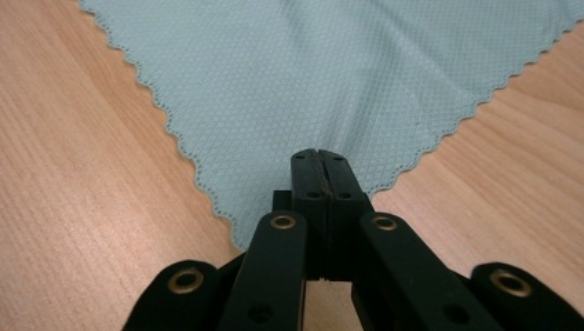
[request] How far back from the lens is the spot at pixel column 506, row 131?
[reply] Measured from the camera, the spot at pixel column 506, row 131 is 0.135 m away.
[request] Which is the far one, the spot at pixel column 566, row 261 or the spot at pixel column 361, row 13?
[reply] Between the spot at pixel column 566, row 261 and the spot at pixel column 361, row 13, the more distant from the lens is the spot at pixel column 361, row 13.
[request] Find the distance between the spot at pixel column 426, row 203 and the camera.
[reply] The distance between the lens and the spot at pixel column 426, row 203 is 0.118 m.
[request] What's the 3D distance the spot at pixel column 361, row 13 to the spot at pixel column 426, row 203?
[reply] The straight-line distance between the spot at pixel column 361, row 13 and the spot at pixel column 426, row 203 is 0.105 m.
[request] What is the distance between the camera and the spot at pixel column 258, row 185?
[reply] The camera's distance to the spot at pixel column 258, row 185 comes out to 0.117 m.
